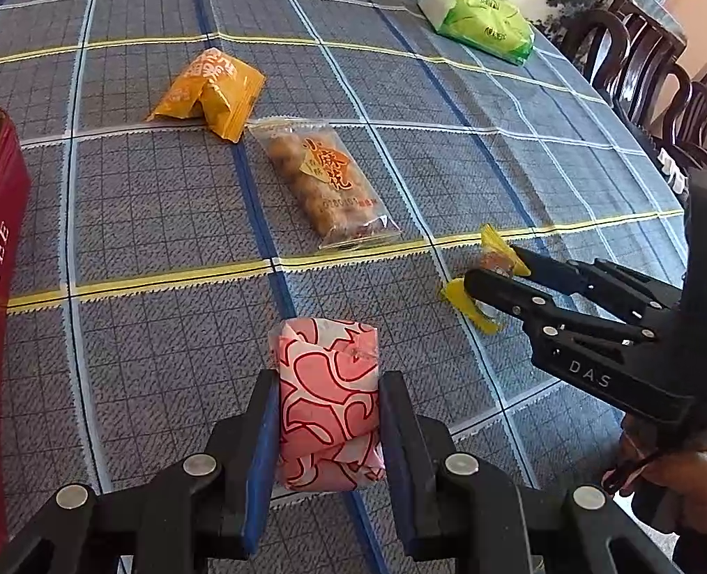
Prompt: how far past the point at (x=430, y=513) is the point at (x=306, y=478), depth-wise
(Unit: centimeters)
Response: 4.6cm

Prompt: Taking the point at (x=64, y=173) as the closer one, how much farther is the point at (x=458, y=259)? (Unit: centimeters)
Response: 7.2cm

Prompt: Find the depth of the point at (x=341, y=463). (Unit: centimeters)
Response: 11.5cm

Prompt: what depth is the point at (x=422, y=313) at
(Unit: centimeters)
Response: 24.0cm

Prompt: Need depth of the point at (x=473, y=109) from the camera. (Unit: centimeters)
Response: 37.6cm

